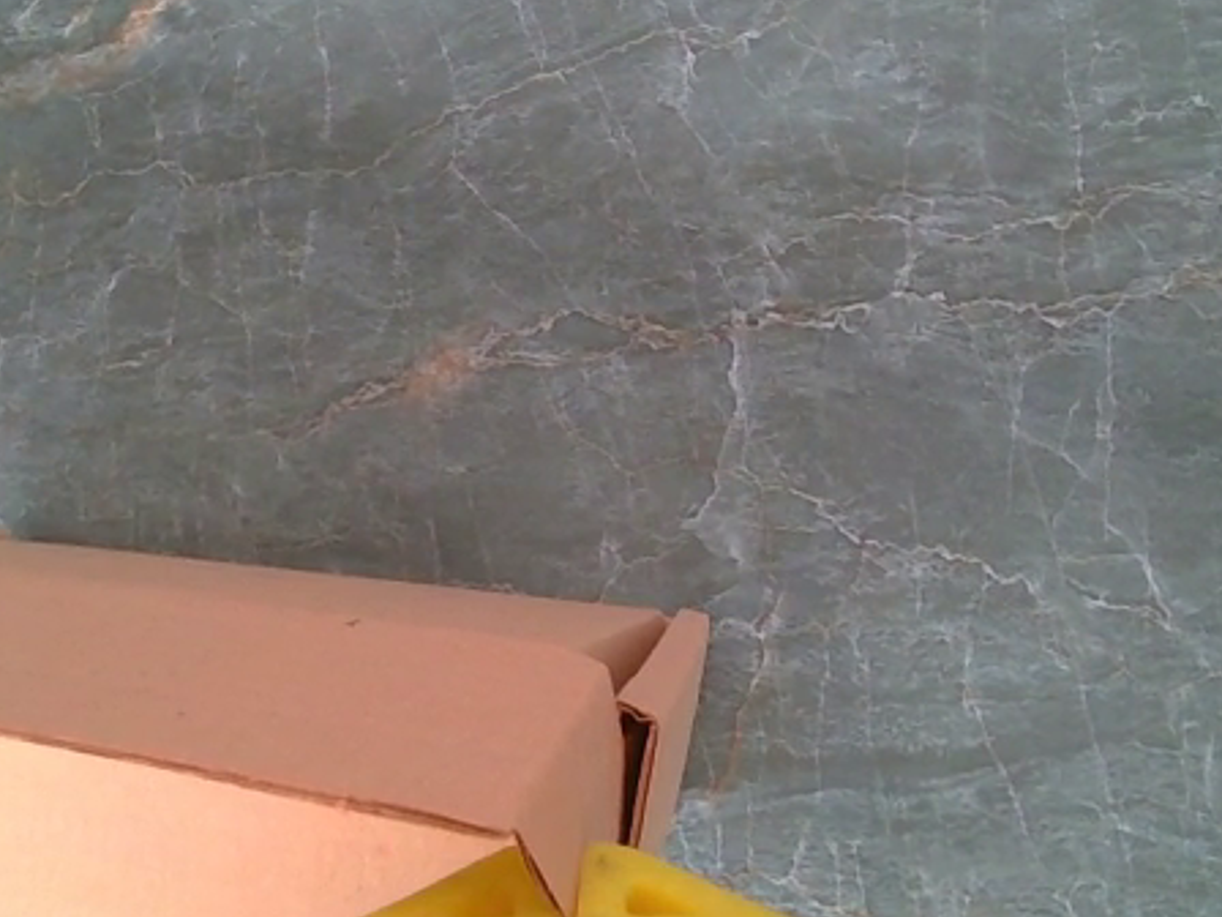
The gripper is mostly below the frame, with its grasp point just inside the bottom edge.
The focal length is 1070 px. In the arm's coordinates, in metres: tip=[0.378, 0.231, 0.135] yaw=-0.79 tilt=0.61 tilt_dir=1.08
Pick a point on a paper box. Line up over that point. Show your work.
Paper box: pixel (50, 773)
Going straight down, the gripper lands at: (700, 751)
Offset right in the picture: about -0.054 m
Offset up in the picture: about 0.010 m (measured parallel to the ground, though from here the point appears below the landing spot)
Picture right, in the arm's axes = (cos(yaw), sin(yaw)) = (cos(-0.79), sin(-0.79)) = (0.704, -0.710)
Picture up, in the arm's axes = (-sin(yaw), cos(yaw)) = (0.710, 0.704)
Move = offset right * picture right + offset up * picture up = -0.054 * (0.704, -0.710) + 0.010 * (0.710, 0.704) = (-0.031, 0.045) m
New position = tip + move = (0.378, 0.231) + (-0.031, 0.045) = (0.347, 0.276) m
Distance to move = sqrt((-0.031)^2 + 0.045^2) = 0.055 m
Lined up already (within 0.02 m)? 0.055 >= 0.02, so no
